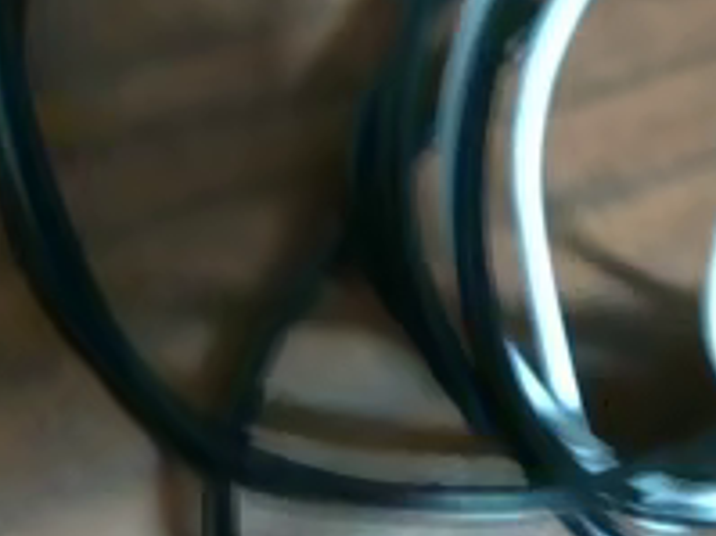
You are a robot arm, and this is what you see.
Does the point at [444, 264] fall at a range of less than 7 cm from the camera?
no
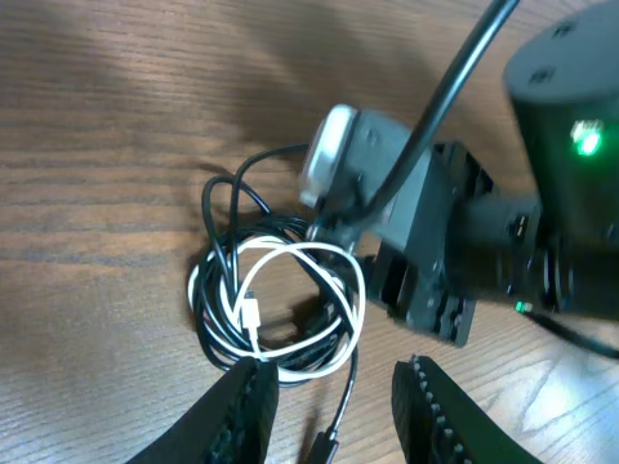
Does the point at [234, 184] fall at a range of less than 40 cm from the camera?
yes
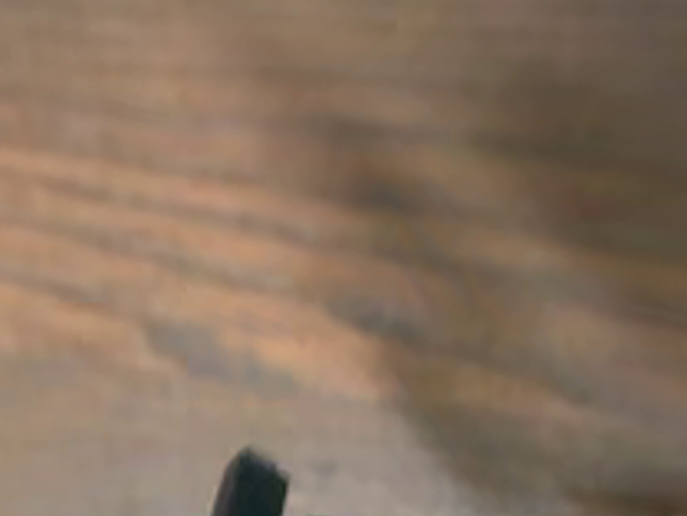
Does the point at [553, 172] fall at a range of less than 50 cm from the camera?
yes
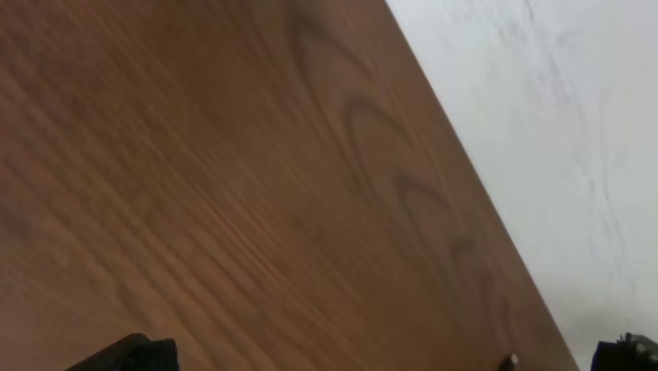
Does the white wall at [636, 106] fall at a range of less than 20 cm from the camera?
no
